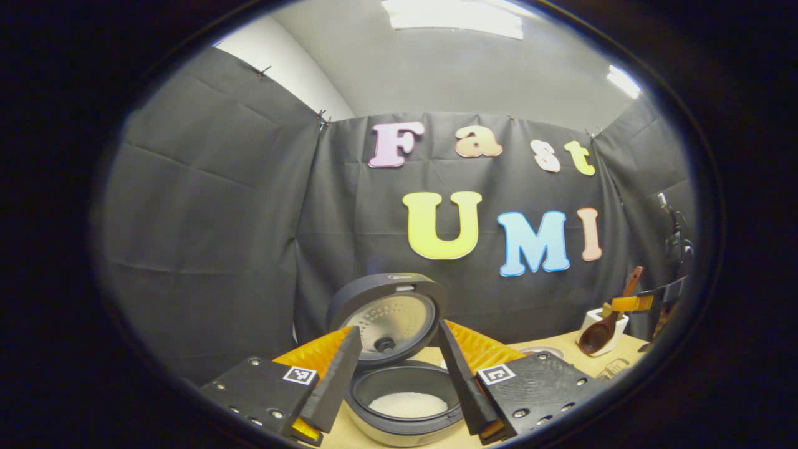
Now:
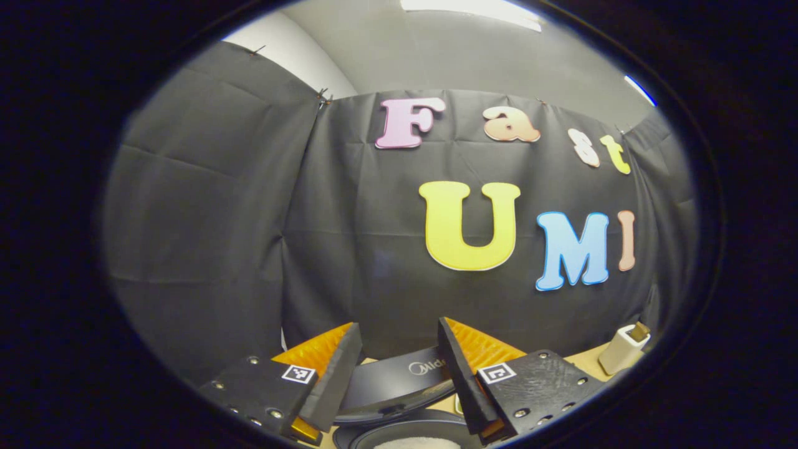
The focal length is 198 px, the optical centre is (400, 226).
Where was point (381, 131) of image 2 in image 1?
[373, 152]
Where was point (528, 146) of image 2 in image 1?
[492, 160]
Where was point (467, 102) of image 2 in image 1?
[442, 124]
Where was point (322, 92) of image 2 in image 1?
[321, 114]
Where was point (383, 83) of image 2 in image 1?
[375, 103]
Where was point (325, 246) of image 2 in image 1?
[331, 244]
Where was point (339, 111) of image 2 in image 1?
[337, 133]
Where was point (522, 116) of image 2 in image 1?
[488, 133]
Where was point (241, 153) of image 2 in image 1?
[261, 170]
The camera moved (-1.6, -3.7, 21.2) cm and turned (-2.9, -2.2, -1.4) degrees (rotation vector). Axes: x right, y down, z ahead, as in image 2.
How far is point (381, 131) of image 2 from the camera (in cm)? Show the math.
In image 1: (373, 152)
Lens distortion: too large to triangulate
Depth by eye ~ 76.9 cm
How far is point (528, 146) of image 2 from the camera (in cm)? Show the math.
In image 1: (492, 160)
Lens distortion: too large to triangulate
Depth by eye ~ 62.7 cm
